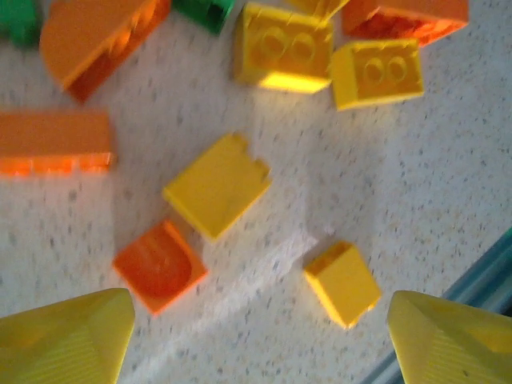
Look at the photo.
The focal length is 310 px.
- So how far away from us is the smaller yellow brick near x=344, y=282 in this picture?
- 6.9 inches, roughly.
- Determine whether the smaller yellow brick near x=344, y=282 is wider than 0.6 inches.
- Yes
- How far away from the viewer does the flat yellow brick near x=216, y=186 sit?
- Roughly 5.3 inches.
- Determine whether the flat yellow brick near x=216, y=186 is narrower than 0.7 inches.
- No
- Give the depth of the rounded orange-red brick near x=160, y=266 relative to the camera.
- Looks like 5.6 inches.
- What is the direct line distance between the smaller yellow brick near x=344, y=282 and the rounded orange-red brick near x=160, y=266?
- My estimate is 4.0 inches.
